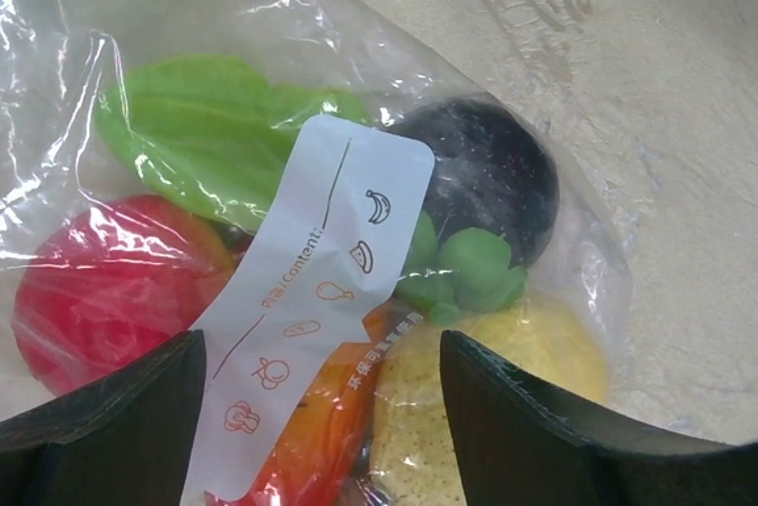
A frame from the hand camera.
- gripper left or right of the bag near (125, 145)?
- right
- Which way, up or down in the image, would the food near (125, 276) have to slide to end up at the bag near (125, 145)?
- up
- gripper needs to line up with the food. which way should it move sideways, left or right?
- left
